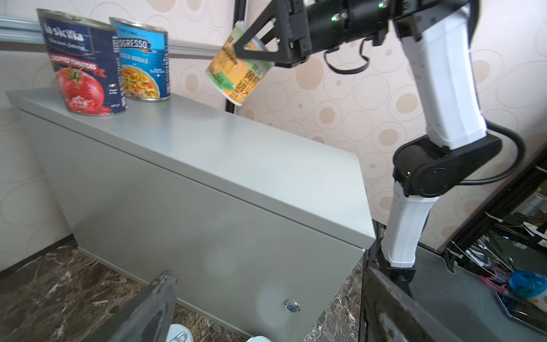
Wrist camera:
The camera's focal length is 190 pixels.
[INFO] remaining stroke from the fingertips to the green-yellow can: 25 cm
[INFO] lateral and vertical TCP move to the green-yellow can: 4 cm to the left / 8 cm up
